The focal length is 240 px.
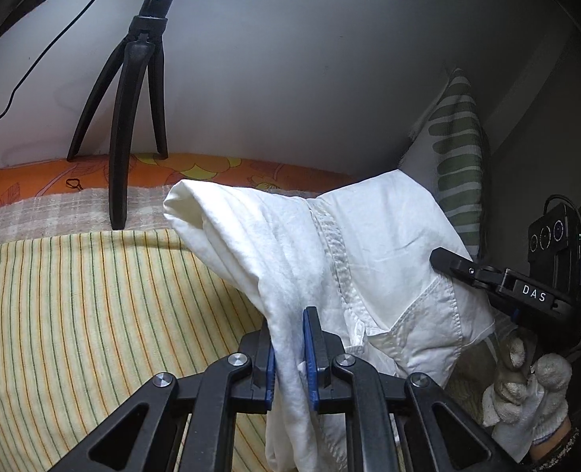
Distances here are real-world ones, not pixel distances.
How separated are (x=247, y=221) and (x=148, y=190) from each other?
0.151 m

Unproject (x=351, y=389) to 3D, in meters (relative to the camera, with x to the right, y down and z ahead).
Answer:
(0.019, 0.046, 0.061)

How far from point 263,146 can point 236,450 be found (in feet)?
1.219

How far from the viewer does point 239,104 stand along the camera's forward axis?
0.280 meters

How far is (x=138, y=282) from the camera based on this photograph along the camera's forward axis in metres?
0.147

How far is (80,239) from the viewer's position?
0.137 meters

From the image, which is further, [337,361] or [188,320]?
[188,320]

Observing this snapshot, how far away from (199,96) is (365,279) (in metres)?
0.268

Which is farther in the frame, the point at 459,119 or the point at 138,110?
the point at 459,119

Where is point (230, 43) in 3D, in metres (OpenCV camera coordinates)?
(-0.066, -0.218, 0.204)

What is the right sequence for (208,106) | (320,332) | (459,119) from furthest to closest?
(459,119), (208,106), (320,332)

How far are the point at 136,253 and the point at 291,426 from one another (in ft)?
0.523

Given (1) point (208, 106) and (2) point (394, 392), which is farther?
(1) point (208, 106)

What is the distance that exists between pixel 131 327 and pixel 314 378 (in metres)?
0.124

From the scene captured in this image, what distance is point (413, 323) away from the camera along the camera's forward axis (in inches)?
6.31

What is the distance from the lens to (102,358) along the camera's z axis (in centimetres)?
9.9

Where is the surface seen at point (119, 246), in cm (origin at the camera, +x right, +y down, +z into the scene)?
(-13.2, 0.7, 15.4)

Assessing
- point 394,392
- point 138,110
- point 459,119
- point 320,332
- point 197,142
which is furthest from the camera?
point 459,119

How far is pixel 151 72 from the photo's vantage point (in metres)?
0.158

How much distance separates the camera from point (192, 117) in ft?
0.857

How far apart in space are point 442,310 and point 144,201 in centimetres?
27.7

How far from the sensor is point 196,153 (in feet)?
1.004

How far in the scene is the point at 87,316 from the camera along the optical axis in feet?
0.361
